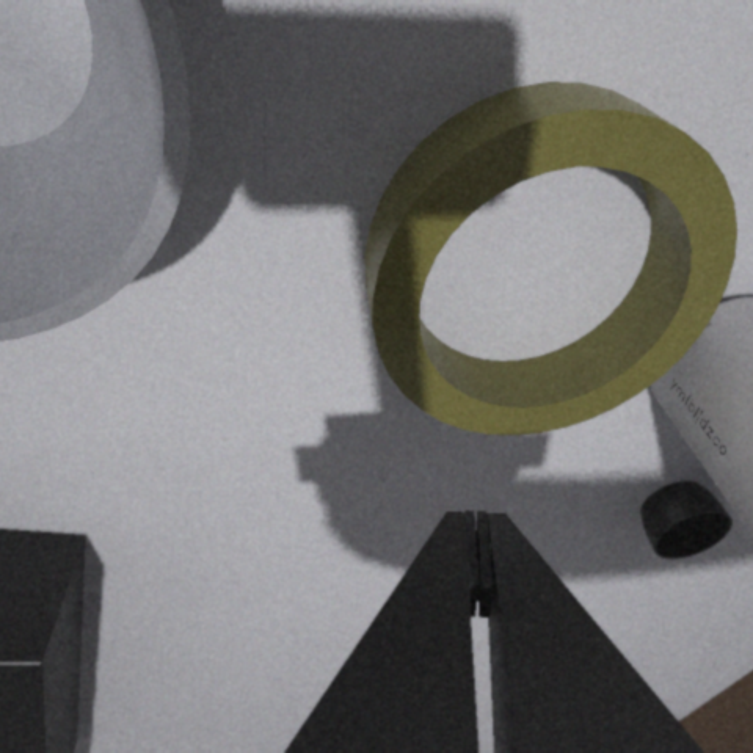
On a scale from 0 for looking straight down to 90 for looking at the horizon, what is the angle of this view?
approximately 40°

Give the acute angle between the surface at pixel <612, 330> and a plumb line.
approximately 0°

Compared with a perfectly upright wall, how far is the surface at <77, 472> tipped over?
approximately 90°

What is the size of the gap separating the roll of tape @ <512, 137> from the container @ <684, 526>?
approximately 9.4cm

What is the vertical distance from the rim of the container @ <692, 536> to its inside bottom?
approximately 1.5cm

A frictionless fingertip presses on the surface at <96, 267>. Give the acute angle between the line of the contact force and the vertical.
approximately 70°

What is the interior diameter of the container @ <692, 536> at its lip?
approximately 3.5cm

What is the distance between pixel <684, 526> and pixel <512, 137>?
approximately 22.8cm

